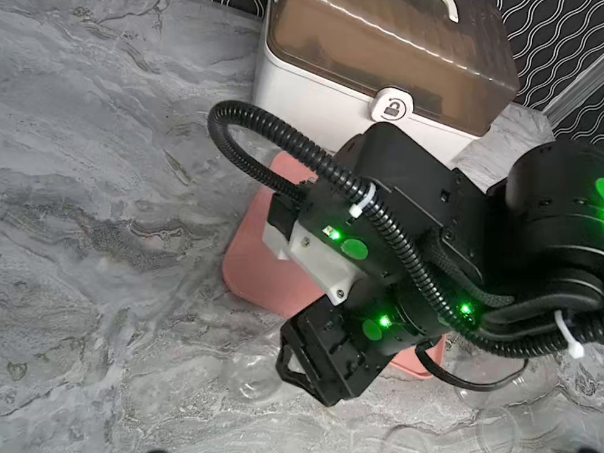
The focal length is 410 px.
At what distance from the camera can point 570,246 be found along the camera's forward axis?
16.6 cm

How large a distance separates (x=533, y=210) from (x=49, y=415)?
0.412 metres

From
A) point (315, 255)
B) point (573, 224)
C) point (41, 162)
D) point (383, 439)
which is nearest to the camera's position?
point (573, 224)

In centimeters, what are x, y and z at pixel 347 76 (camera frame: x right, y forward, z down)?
(5.9, 49.9, -16.9)

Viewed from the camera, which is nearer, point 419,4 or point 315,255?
point 315,255

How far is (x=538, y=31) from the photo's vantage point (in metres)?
0.764

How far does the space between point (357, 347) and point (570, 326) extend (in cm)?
14.4

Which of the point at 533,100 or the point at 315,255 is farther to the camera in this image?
the point at 533,100

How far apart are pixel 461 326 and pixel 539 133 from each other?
0.875m

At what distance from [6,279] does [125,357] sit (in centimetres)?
12.2

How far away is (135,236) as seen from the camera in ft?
1.576

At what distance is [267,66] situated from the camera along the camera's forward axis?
50.7 cm

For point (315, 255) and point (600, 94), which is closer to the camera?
point (315, 255)

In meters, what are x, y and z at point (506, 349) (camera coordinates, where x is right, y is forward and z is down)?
(0.108, 0.197, 0.061)

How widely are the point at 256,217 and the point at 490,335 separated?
14.73 inches

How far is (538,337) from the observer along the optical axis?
18.3cm

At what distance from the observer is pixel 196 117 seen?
0.580 metres

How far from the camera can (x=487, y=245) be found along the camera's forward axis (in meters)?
0.201

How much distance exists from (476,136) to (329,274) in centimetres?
39.7

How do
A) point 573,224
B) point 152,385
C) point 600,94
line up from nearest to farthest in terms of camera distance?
1. point 573,224
2. point 152,385
3. point 600,94

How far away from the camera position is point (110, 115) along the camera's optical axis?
1.774 ft

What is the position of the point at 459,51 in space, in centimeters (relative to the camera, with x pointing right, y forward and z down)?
(19.4, 48.2, -20.0)

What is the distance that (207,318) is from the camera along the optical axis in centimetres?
46.2
